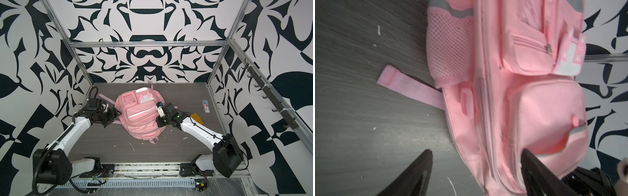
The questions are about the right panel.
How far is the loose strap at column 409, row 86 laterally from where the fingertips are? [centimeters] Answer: left: 9.5 cm
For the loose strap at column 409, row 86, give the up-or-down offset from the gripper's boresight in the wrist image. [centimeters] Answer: up: 2.4 cm
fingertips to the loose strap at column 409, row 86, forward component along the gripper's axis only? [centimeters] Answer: 8.9 cm
